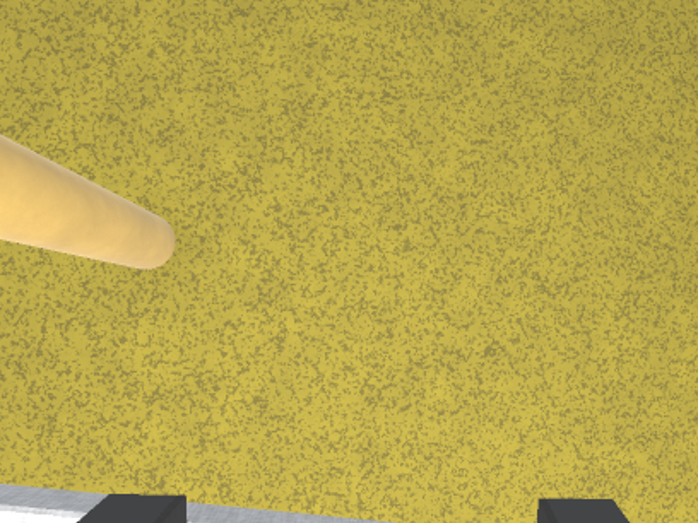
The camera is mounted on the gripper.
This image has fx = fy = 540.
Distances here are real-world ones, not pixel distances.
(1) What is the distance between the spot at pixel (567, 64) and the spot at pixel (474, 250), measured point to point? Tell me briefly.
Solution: Somewhere around 37.8 cm.
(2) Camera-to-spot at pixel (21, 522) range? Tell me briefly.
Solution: Depth: 26.1 cm.
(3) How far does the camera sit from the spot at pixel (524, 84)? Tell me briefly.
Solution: That's 94.9 cm.
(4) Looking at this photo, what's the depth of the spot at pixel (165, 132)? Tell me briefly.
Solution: That's 93.7 cm.
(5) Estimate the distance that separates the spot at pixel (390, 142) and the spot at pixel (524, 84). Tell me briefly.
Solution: Best guess: 26.3 cm.
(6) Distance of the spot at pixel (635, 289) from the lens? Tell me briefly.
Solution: 91.6 cm, roughly.
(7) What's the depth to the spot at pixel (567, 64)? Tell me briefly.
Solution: 95.3 cm.
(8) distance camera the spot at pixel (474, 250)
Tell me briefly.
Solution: 92.1 cm, roughly.
